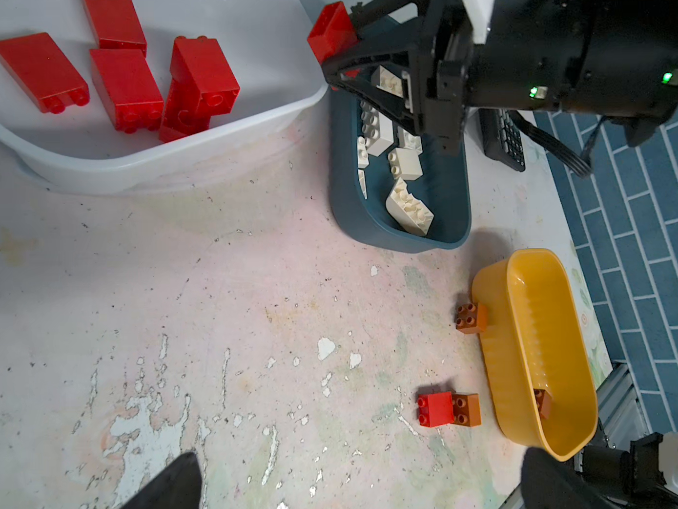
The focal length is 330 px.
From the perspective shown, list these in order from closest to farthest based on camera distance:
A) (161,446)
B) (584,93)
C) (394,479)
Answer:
(584,93) < (161,446) < (394,479)

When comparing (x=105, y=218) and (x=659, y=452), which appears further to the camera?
(x=659, y=452)

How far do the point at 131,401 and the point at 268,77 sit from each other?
0.972ft

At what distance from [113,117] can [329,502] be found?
13.17 inches

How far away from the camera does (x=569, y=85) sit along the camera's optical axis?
6.30 inches

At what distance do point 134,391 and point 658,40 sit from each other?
1.127 ft

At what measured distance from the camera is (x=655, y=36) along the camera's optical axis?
13.8 cm

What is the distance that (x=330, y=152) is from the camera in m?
0.374

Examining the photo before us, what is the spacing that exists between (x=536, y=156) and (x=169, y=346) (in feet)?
2.388

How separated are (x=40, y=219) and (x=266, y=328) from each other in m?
0.167

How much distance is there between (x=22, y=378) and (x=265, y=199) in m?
0.202

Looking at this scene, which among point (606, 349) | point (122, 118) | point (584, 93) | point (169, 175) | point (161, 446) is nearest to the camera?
point (584, 93)

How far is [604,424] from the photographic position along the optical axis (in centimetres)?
56.9

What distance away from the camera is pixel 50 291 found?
0.741 ft

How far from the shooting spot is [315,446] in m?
0.287

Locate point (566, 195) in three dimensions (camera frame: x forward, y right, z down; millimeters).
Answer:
(746, 539, -127)

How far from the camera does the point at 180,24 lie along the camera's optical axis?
1.038 feet

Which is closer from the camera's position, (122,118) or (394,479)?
(122,118)

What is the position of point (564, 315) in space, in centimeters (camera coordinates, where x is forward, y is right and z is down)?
(47.9, 34.8, 8.9)

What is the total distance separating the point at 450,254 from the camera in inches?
17.50

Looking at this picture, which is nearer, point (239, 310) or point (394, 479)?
point (239, 310)

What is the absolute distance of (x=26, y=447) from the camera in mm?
202

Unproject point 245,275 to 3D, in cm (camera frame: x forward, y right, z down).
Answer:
(29.3, -8.0, 1.8)
